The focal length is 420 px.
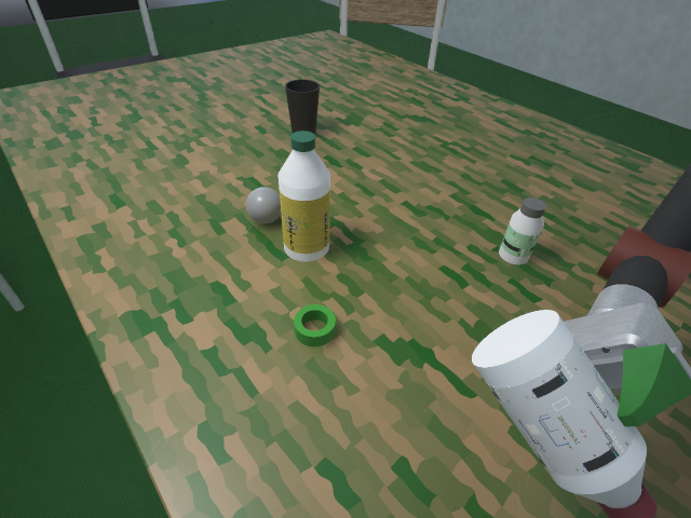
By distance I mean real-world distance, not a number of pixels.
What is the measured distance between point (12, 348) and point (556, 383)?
5.040 feet

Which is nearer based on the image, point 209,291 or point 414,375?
point 414,375

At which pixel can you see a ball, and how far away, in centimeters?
(263, 205), 63.2 centimeters

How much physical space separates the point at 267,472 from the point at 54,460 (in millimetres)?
955

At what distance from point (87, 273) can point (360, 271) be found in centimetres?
37.3

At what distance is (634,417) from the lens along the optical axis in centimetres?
23.8

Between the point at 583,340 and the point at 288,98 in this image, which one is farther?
the point at 288,98

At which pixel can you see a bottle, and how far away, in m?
(523, 232), 0.585 m

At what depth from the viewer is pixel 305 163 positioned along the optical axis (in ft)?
1.71

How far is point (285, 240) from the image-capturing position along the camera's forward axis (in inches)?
23.73

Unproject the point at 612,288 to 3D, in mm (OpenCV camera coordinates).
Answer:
(219, 24, 347)

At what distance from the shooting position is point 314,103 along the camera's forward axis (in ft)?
2.71

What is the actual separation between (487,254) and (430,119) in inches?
18.44

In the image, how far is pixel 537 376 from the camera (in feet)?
0.78

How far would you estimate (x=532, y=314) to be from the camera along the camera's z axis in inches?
11.05

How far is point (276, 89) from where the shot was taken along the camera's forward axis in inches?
42.60

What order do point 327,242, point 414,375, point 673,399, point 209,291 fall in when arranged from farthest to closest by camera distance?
point 327,242 → point 209,291 → point 414,375 → point 673,399

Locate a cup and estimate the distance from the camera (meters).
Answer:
[302, 104], 0.816 meters

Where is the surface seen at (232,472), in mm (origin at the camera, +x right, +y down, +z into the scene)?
(-105, 199, 395)

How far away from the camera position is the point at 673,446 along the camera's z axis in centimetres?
42.9
